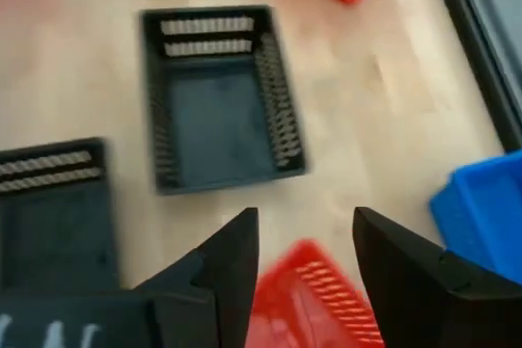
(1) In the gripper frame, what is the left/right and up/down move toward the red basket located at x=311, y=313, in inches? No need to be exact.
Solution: right by 1 in and down by 6 in
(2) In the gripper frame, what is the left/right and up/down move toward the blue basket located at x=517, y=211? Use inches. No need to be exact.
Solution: right by 9 in and down by 4 in
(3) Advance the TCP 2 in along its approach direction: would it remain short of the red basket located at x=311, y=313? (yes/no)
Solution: yes
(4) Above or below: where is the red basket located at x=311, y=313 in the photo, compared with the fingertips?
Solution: below
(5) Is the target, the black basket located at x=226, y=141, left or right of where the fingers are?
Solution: left
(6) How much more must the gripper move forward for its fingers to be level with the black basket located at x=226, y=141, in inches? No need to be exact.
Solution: about 7 in
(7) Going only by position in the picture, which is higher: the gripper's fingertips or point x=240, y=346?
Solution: the gripper's fingertips
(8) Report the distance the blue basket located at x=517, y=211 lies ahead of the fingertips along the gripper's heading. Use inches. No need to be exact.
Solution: about 7 in
